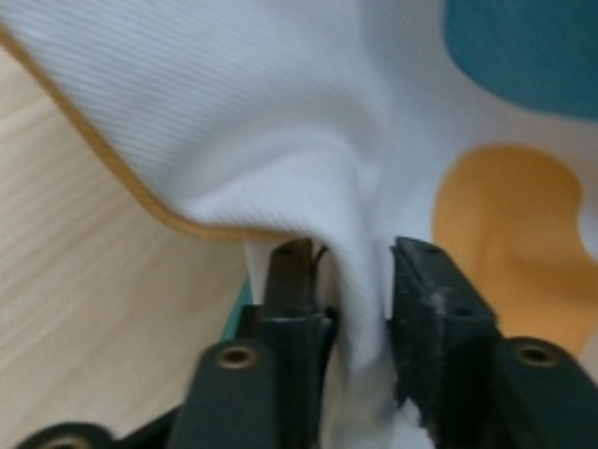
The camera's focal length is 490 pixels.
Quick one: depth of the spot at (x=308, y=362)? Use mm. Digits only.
78
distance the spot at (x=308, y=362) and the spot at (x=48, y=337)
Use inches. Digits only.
5.0
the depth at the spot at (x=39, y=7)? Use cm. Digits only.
8.1
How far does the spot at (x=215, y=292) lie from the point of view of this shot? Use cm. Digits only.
18.6
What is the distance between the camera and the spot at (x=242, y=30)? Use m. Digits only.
0.124
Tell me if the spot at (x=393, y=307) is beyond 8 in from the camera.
No.
